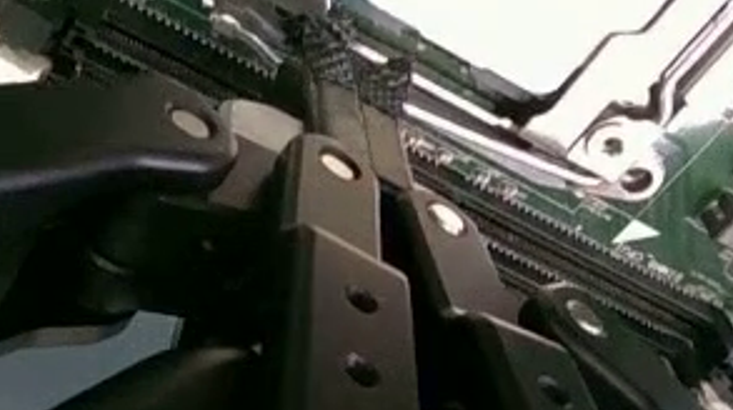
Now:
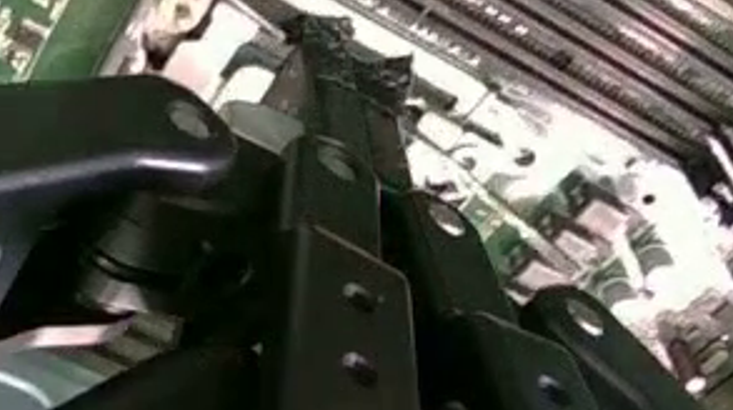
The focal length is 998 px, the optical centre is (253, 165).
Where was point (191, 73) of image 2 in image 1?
out of view
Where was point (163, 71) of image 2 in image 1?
out of view
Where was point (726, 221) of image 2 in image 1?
out of view
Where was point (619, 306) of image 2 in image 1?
out of view
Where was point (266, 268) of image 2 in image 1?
on the gripper
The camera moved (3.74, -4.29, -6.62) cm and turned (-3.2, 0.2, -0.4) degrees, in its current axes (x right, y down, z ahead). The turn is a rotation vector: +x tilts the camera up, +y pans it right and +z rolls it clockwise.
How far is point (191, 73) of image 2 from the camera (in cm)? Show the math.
Match in image 1: out of view, so can't triangulate
Depth ~ 19.7 cm
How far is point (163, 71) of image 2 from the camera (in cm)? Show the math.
Match in image 1: out of view, so can't triangulate
Depth ~ 19.7 cm
